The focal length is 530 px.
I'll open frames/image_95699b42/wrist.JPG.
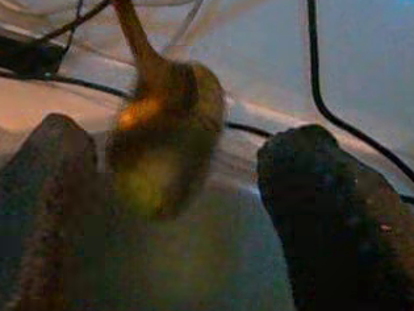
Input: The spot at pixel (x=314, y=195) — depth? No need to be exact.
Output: Approximately 9 centimetres.
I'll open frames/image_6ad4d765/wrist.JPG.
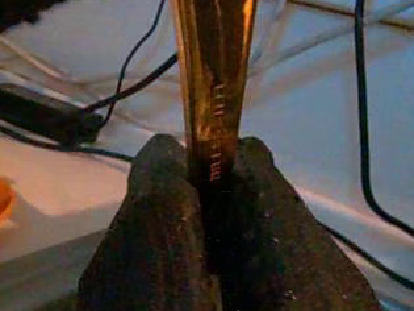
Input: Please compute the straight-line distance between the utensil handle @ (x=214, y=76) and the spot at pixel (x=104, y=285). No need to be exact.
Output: Approximately 3 centimetres.
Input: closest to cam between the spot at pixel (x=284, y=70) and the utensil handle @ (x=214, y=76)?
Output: The utensil handle @ (x=214, y=76).
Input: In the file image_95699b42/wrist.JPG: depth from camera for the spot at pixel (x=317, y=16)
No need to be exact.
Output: Approximately 46 centimetres.
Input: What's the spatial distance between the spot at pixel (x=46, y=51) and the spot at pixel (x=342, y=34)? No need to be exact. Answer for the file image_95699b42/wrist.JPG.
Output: Approximately 30 centimetres.
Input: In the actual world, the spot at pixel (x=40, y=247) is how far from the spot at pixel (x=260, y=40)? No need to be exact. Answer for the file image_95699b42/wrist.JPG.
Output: Approximately 44 centimetres.
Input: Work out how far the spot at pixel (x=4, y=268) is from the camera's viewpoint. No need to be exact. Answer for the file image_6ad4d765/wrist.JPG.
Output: Approximately 30 centimetres.
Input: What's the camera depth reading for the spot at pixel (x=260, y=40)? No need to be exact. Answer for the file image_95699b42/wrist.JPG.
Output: Approximately 49 centimetres.
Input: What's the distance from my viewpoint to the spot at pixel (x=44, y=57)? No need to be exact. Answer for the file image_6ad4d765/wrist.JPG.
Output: Approximately 61 centimetres.
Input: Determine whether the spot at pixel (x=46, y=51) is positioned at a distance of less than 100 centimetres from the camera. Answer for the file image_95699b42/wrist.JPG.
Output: Yes.
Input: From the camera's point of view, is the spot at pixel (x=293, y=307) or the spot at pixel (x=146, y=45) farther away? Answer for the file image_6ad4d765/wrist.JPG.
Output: The spot at pixel (x=146, y=45).
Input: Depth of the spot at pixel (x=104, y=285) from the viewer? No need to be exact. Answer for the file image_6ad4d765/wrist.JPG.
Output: Approximately 7 centimetres.
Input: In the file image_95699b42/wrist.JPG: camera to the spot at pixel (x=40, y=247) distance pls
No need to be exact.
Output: Approximately 7 centimetres.
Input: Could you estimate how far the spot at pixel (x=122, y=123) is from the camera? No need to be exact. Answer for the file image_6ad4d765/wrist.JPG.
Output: Approximately 57 centimetres.
